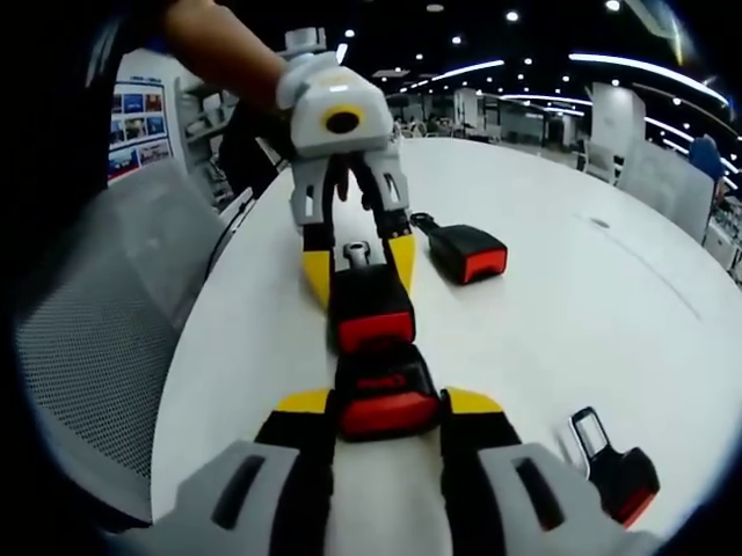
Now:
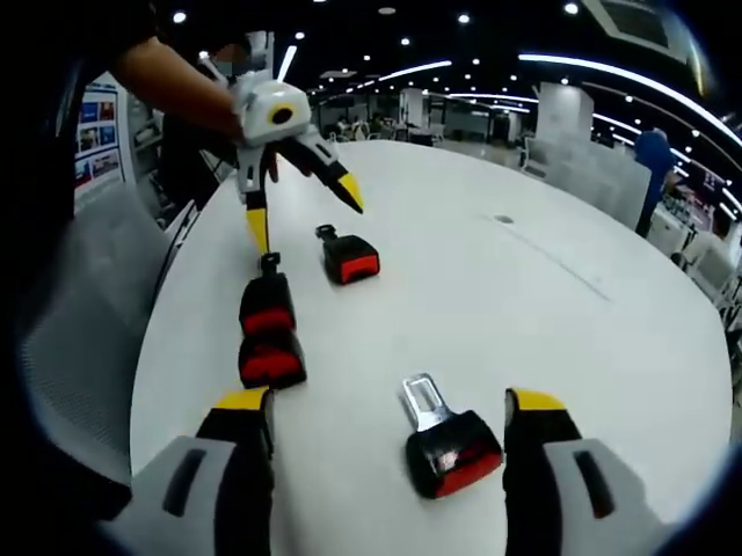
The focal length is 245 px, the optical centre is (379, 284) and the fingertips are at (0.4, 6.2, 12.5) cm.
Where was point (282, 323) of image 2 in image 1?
[399, 334]
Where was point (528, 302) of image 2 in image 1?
[645, 316]
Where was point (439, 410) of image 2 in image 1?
[605, 450]
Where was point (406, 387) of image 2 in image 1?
[571, 423]
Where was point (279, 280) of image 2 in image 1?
[384, 275]
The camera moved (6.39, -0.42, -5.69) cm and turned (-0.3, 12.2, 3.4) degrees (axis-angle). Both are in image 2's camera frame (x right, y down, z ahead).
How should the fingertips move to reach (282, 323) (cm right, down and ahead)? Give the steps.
In image 1: (399, 334)
Lens distortion: too large to triangulate
Estimated depth ≈ 19.2 cm
Right of the camera ≈ -8.1 cm
Down from the camera ≈ 3.3 cm
Offset = (right, down, depth) − fingertips = (-8.1, 3.3, 19.2) − (0.4, 6.2, 12.5) = (-8.5, -2.9, 6.7) cm
Between the fingers? no
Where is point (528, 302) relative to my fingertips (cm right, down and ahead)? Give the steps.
In image 1: (645, 316)
Lens distortion: too large to triangulate
Estimated depth ≈ 23.3 cm
Right of the camera ≈ 16.3 cm
Down from the camera ≈ 2.1 cm
Offset = (right, down, depth) − fingertips = (16.3, 2.1, 23.3) − (0.4, 6.2, 12.5) = (15.9, -4.1, 10.8) cm
Between the fingers? no
